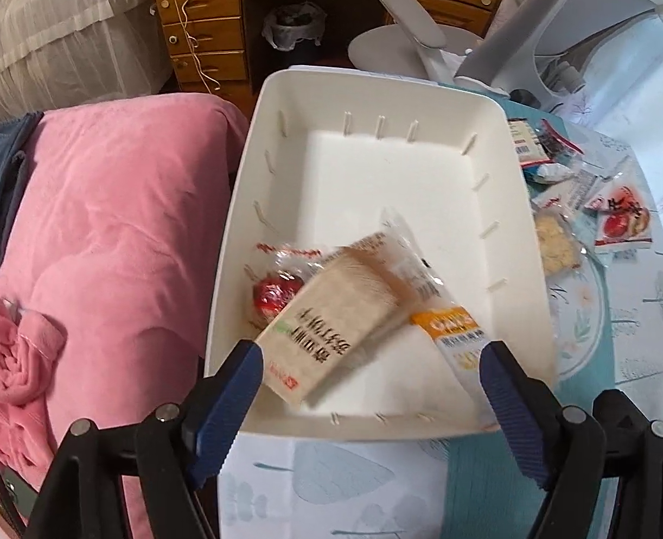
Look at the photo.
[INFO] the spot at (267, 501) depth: 24.0 cm
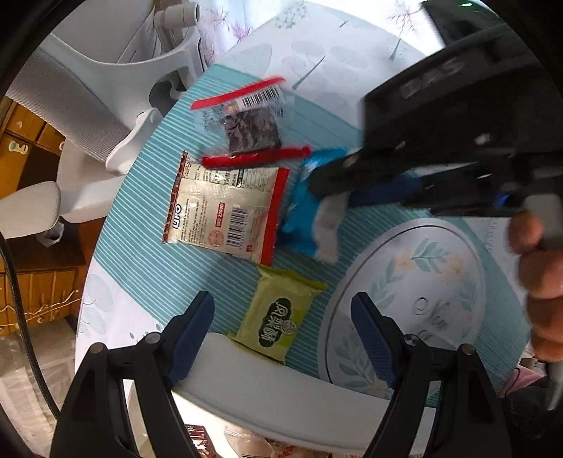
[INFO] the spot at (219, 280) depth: 15.6 cm
